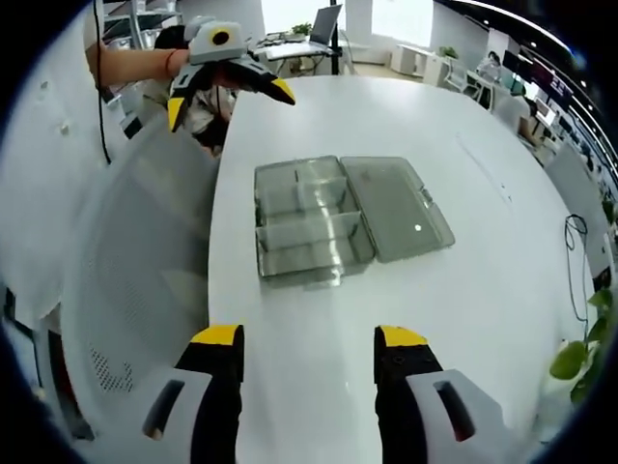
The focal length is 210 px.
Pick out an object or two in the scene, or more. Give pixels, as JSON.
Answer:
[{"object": "grey mesh chair", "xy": [126, 242]}]

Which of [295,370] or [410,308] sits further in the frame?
[410,308]

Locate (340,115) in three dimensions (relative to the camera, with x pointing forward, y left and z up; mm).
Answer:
(421, -73, 287)

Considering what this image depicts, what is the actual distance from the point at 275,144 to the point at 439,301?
375 millimetres

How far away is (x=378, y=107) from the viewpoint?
1.482ft

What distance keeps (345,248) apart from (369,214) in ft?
0.17

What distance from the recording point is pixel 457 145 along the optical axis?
372 mm

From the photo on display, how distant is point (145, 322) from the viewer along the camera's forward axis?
5.65 inches

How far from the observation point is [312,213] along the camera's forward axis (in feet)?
0.89

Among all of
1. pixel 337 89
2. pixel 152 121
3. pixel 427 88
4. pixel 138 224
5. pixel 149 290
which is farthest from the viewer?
pixel 427 88

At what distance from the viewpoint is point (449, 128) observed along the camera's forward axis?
0.42m

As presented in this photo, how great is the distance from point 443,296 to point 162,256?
0.35 meters

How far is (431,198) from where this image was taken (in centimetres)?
24.3

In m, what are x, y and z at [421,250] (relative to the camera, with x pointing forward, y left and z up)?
(0.205, -0.126, -0.016)

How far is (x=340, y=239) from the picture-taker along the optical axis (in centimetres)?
24.9

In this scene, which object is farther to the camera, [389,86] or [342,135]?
[389,86]

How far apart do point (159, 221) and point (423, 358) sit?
302 mm

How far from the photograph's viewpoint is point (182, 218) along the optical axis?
0.840 ft
